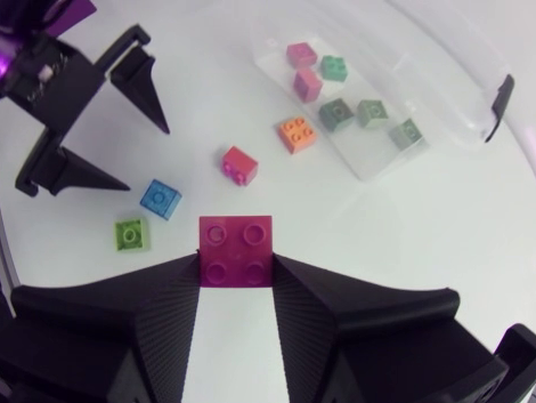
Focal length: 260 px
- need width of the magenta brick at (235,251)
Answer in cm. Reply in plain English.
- To grasp the magenta brick at (235,251), the gripper must open about 2.9 cm.
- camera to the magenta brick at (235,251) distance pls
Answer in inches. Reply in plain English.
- The distance from the camera to the magenta brick at (235,251) is 4.0 in.
